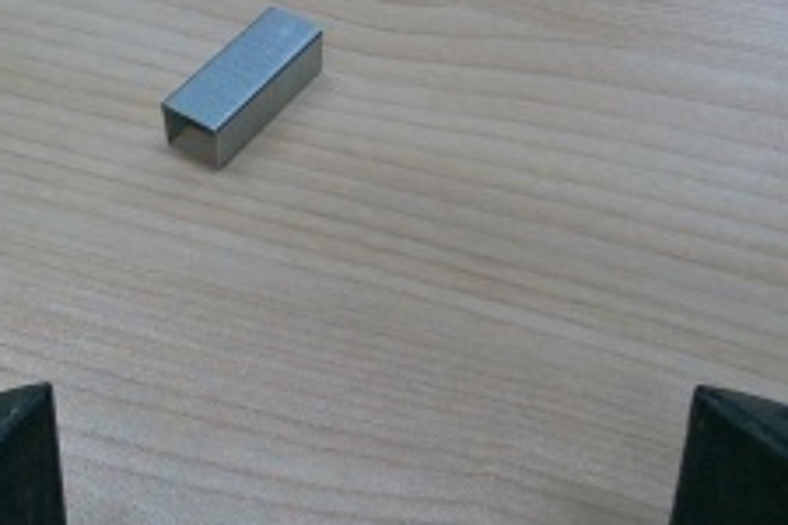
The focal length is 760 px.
> Could you estimate how far the staple strip is from the camera?
A) 14.0 cm B) 30.4 cm C) 6.4 cm D) 3.0 cm
A
> Edge to edge, how wide is the staple strip?
A) 5.8 cm B) 3.0 cm C) 11.3 cm D) 1.5 cm
D
> So how long's the staple strip?
A) 6.1 cm B) 3.7 cm
B
